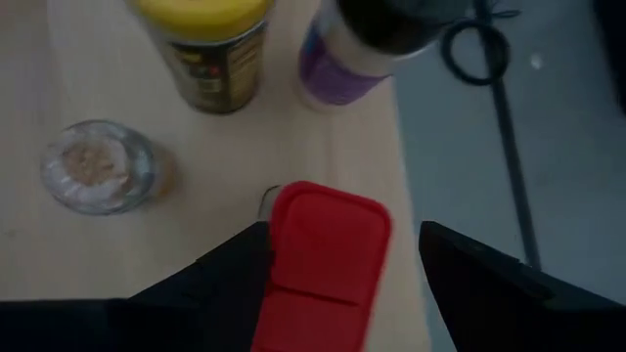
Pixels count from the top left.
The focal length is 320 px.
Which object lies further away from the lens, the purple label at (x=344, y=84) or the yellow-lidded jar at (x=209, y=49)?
the purple label
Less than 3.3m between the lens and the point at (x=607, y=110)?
yes
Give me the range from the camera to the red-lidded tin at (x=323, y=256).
0.114m
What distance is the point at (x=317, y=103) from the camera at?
0.186m
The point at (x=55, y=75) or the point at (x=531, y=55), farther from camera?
the point at (x=531, y=55)
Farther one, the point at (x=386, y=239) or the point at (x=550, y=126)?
the point at (x=550, y=126)
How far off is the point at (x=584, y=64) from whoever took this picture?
1.429m
